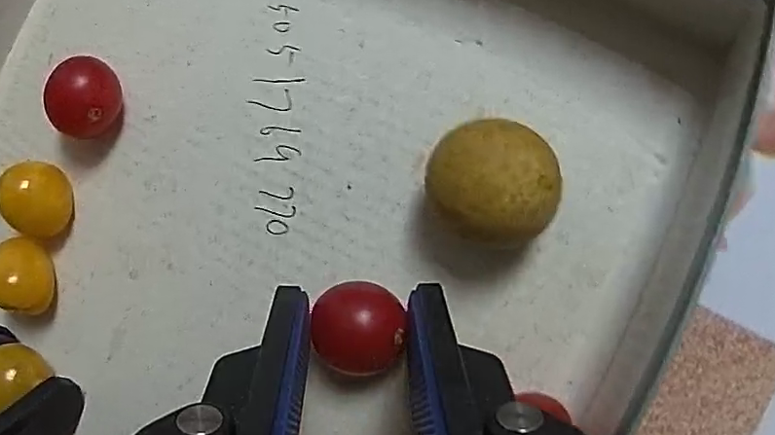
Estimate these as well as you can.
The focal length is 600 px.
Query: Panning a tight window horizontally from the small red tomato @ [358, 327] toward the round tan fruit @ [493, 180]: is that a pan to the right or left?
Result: Right.
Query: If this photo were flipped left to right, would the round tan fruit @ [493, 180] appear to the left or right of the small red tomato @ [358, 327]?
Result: Left.
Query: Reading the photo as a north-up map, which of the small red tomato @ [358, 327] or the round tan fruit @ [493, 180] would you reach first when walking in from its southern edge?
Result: The small red tomato.
